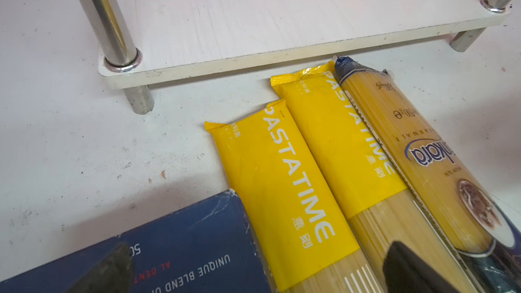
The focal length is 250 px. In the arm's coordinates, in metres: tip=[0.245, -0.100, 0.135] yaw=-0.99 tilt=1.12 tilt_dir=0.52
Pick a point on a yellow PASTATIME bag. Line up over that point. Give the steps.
Yellow PASTATIME bag: pixel (304, 233)
Where the gripper would land: (244, 280)
Error right in the picture ≈ 0.049 m
Error up in the picture ≈ 0.033 m
Picture right, in the arm's axes = (cos(yaw), sin(yaw)) = (cos(-0.99), sin(-0.99)) = (0.549, -0.836)
Picture up, in the arm's axes = (-sin(yaw), cos(yaw)) = (0.836, 0.549)
Move = error right × picture right + error up × picture up = 0.049 × (0.549, -0.836) + 0.033 × (0.836, 0.549) = (0.054, -0.023) m
Goal = tip + move = (0.245, -0.100) + (0.054, -0.023) = (0.299, -0.123) m
Distance to move = √(0.054² + (-0.023)²) = 0.059 m
Lined up before the move (within 0.02 m)? 0.059 ≥ 0.02, so no
